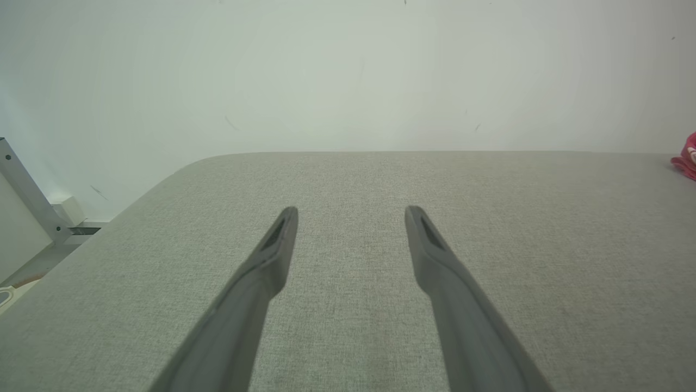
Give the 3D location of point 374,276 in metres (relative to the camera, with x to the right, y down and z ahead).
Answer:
(0.024, 0.060, 0.227)

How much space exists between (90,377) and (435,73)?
676 millimetres

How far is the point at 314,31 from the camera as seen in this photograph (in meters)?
0.530

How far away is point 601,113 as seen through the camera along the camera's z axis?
578 millimetres

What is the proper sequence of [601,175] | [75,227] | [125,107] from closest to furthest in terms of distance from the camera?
[601,175] → [125,107] → [75,227]

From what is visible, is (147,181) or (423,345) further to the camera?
(147,181)

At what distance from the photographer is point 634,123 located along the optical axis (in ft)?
1.910

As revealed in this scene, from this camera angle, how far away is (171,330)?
0.653ft

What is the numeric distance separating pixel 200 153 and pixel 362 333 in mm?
656

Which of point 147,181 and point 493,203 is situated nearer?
point 493,203

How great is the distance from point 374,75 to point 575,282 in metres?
0.517

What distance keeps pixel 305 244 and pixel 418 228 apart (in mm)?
184

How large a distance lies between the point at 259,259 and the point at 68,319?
0.864 ft

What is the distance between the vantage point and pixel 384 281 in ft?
0.731

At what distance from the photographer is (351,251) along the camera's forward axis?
0.250 metres

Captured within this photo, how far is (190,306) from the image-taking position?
214 mm

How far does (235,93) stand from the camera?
1.946ft

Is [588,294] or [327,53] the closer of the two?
[588,294]

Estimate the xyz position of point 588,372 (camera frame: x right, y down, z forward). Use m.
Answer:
(0.161, 0.110, 0.164)

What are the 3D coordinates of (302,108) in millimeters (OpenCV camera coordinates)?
(-106, -231, 606)

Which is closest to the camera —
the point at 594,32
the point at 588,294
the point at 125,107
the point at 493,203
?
the point at 588,294

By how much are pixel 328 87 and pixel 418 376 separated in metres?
0.569

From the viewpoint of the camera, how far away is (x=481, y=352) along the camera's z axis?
57mm
